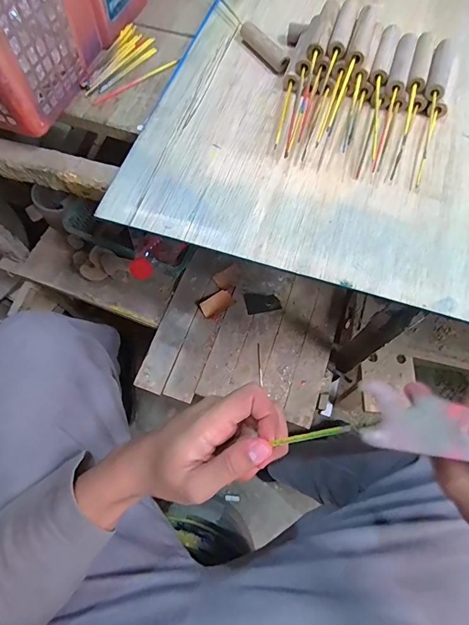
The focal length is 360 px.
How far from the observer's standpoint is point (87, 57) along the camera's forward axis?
414 mm

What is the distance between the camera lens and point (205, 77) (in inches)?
16.67

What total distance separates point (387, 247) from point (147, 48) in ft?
1.267

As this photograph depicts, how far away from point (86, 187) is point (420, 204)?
0.356 metres

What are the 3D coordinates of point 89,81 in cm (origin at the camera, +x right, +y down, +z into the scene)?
(-17.0, -27.0, 41.9)

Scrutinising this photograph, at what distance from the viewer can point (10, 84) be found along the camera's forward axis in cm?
33.8

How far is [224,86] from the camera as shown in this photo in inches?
16.39

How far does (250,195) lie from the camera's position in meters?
0.356

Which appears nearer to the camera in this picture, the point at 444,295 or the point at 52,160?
the point at 444,295

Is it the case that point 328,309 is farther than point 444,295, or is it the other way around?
point 328,309

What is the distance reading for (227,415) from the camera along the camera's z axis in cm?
24.7

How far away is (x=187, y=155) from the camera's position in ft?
1.232

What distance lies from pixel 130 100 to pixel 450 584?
0.628 m

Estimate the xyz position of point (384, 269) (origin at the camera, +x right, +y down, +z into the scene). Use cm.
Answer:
(13.6, -3.9, 32.5)

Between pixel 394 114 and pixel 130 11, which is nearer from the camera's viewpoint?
pixel 394 114

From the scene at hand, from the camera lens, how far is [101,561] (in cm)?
35.7

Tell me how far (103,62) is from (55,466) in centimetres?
45.7

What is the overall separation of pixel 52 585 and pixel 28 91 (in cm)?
44.0

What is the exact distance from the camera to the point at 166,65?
1.426 ft

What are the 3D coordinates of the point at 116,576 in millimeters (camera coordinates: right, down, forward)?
(-117, 262, 356)

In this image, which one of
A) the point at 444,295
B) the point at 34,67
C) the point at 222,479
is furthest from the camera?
the point at 34,67

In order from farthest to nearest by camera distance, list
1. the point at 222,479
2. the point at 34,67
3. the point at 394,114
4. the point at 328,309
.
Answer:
the point at 328,309, the point at 394,114, the point at 34,67, the point at 222,479

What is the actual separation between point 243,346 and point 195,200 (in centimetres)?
34.6
